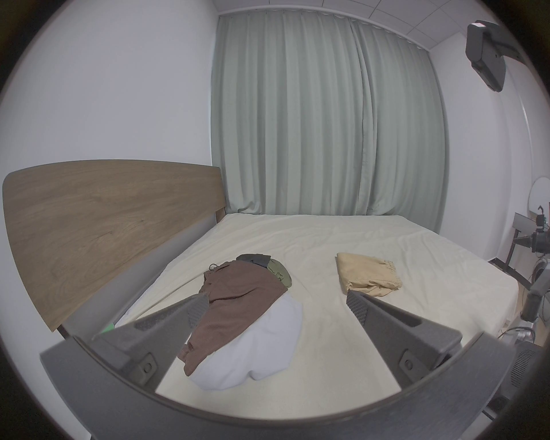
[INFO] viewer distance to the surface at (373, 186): 139.7 centimetres
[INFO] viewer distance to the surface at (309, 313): 40.0 centimetres
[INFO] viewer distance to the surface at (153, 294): 40.3 centimetres
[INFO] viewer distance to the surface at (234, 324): 31.0 centimetres
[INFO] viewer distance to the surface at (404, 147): 118.4 centimetres
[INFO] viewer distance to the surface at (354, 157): 132.1 centimetres
